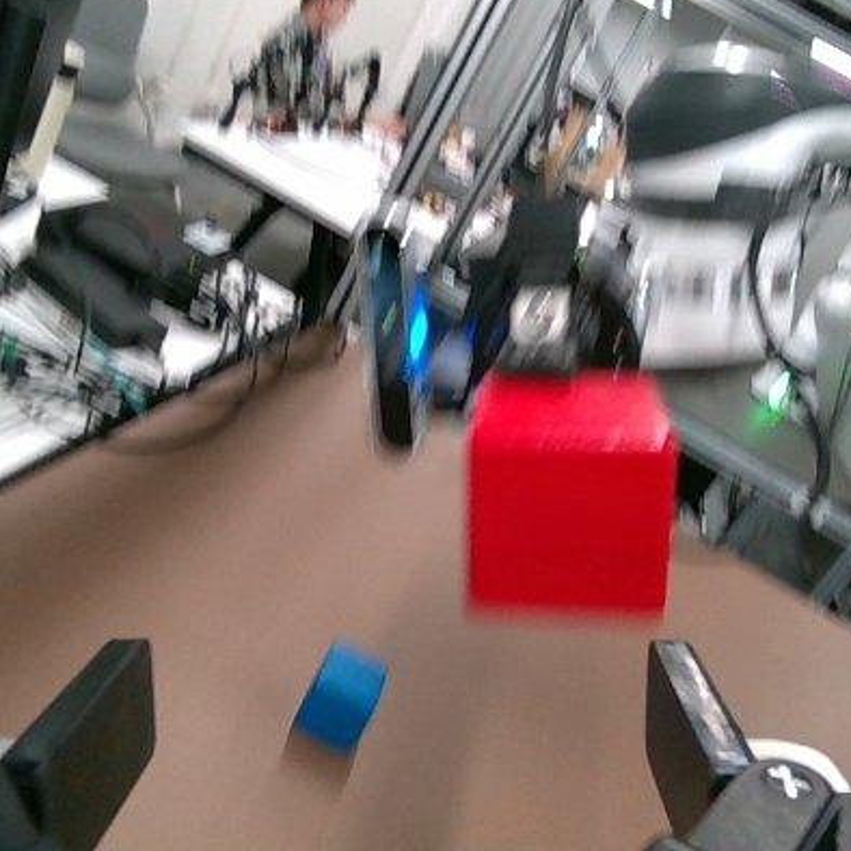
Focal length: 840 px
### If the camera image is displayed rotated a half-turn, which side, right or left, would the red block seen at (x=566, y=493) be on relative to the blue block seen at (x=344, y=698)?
Left

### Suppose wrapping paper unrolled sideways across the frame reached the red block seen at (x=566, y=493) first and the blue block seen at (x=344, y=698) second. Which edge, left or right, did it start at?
Right

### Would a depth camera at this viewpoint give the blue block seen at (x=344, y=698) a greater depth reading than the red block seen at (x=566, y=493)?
Yes

